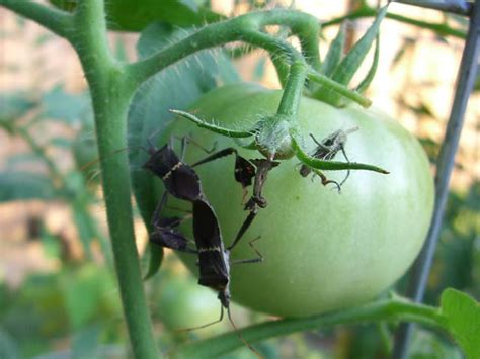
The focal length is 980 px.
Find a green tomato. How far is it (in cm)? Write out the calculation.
Pixel: (314, 213)
Opposite edges: (172, 128), (411, 260)
Size in the image = √((411 − 172)² + (260 − 128)²) = 273 px
True size ≈ 5.1 cm
Depth = focal length × true size ÷ size in the image = 980 × 5.1 ÷ 273 = 18.3 cm
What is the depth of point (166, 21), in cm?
22.1
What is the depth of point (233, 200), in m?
0.178
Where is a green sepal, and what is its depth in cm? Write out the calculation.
Pixel: (330, 163)
Opposite edges: (295, 154), (388, 173)
Size in the image = √((388 − 295)² + (173 − 154)²) = 95 px
True size ≈ 1.5 cm
Depth = focal length × true size ÷ size in the image = 980 × 1.5 ÷ 95 = 15.5 cm
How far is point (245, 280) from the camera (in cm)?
18.7
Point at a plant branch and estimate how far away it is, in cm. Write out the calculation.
Pixel: (229, 36)
Opposite edges: (128, 67), (316, 22)
Size in the image = √((316 − 128)² + (67 − 22)²) = 193 px
True size ≈ 3.5 cm
Depth = focal length × true size ÷ size in the image = 980 × 3.5 ÷ 193 = 17.8 cm
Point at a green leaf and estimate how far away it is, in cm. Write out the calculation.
Pixel: (158, 114)
Opposite edges: (148, 274), (180, 31)
Size in the image = √((180 − 148)² + (274 − 31)²) = 245 px
True size ≈ 5.4 cm
Depth = focal length × true size ÷ size in the image = 980 × 5.4 ÷ 245 = 21.6 cm
